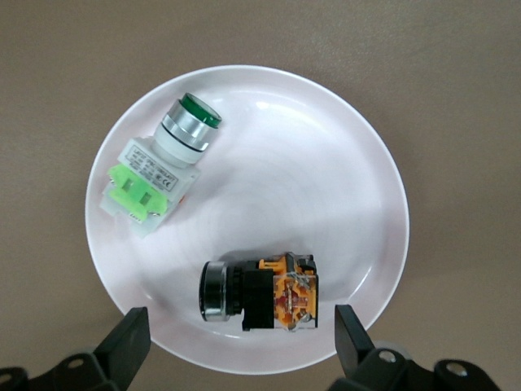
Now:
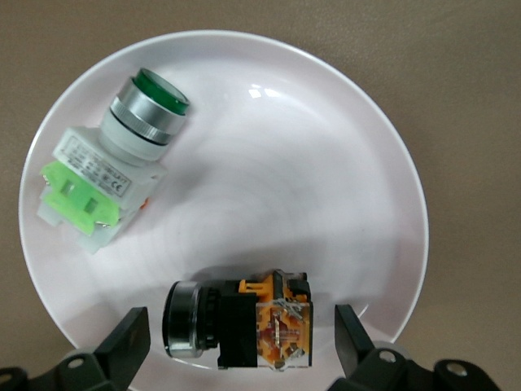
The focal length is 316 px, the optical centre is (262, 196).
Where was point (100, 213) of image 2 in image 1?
[152, 204]
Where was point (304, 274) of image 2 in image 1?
[310, 255]
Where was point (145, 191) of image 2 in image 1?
[186, 187]
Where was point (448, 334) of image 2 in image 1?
[430, 306]
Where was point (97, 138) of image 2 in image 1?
[150, 146]
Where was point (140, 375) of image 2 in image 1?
[176, 340]
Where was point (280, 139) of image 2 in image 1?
[291, 146]
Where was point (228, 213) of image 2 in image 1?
[249, 205]
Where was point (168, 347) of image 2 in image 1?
[203, 312]
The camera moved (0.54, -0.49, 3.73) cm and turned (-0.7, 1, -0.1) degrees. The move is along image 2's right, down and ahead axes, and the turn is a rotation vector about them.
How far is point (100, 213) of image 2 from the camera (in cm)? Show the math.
Same point in image 1: (152, 204)
Lens distortion: small
Corrected for the turn = (152, 204) rotated by (0.7, -1, 0.1) degrees = (146, 200)
Parallax in x = 146 − 100 = 46 px
Pixels from centre = 146 − 262 = -116 px
Depth = (focal length × move right − pixels from centre × move ahead) ÷ parallax = (316 × 0.54 − (-116) × 3.73) ÷ 46 = (170.64 − (-432.68)) ÷ 46 = 603.32 ÷ 46 = 13.1 cm
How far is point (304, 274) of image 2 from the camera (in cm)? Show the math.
Same point in image 1: (310, 255)
Lens distortion: small
Corrected for the turn = (310, 255) rotated by (0.7, -1, 0.1) degrees = (304, 251)
Parallax in y = 251 − 274 = -23 px
Pixels from centre = 251 − 196 = 55 px
Depth = (focal length × move down − pixels from centre × move ahead) ÷ parallax = (316 × (-0.49) − 55 × 3.73) ÷ (-23) = (-154.84 − 205.15) ÷ (-23) = -359.99 ÷ (-23) = 15.7 cm
